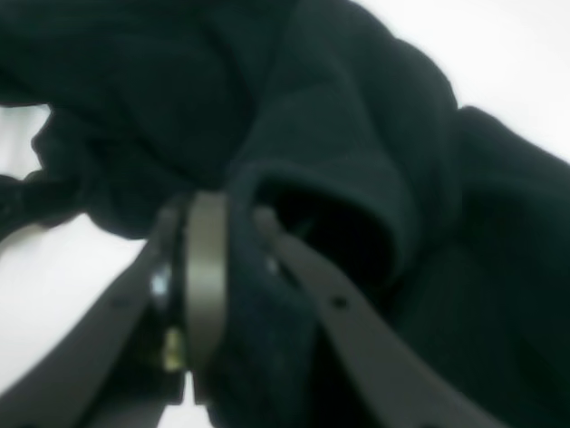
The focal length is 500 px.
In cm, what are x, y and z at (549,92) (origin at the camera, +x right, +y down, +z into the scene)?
(15.8, -7.2, 32.6)

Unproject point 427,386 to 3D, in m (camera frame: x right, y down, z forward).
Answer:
(0.020, 0.024, 0.070)

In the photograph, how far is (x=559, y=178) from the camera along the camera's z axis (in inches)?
10.66

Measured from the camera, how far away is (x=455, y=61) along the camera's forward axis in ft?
1.165

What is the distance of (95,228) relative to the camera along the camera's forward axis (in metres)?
0.360

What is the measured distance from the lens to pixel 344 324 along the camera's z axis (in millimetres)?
84

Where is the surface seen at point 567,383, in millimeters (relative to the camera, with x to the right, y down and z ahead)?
(125, 76, 230)

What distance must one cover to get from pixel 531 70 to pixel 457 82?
0.142 feet

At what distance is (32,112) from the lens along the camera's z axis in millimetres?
439

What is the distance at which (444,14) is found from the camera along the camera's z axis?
1.241 feet

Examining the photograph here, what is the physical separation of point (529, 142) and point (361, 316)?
0.251m

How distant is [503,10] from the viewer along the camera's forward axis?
0.367m

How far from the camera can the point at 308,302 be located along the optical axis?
0.091 metres

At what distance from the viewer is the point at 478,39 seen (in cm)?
36.0
